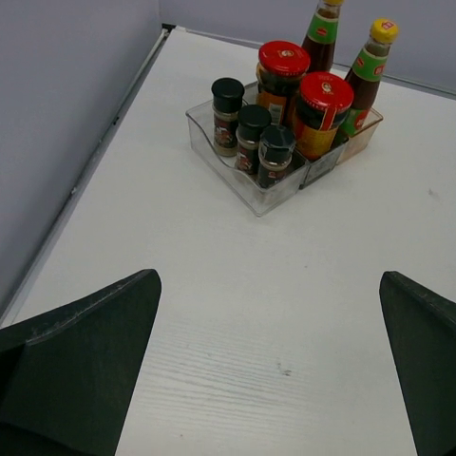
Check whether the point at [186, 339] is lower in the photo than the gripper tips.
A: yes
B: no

A

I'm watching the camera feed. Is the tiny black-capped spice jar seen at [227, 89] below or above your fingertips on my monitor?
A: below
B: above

B

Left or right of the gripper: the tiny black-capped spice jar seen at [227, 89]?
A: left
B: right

A

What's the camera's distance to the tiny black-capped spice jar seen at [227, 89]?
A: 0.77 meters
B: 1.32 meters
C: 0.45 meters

C

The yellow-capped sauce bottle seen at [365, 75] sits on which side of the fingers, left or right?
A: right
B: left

A

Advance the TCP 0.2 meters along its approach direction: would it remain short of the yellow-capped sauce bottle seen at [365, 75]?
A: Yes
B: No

A

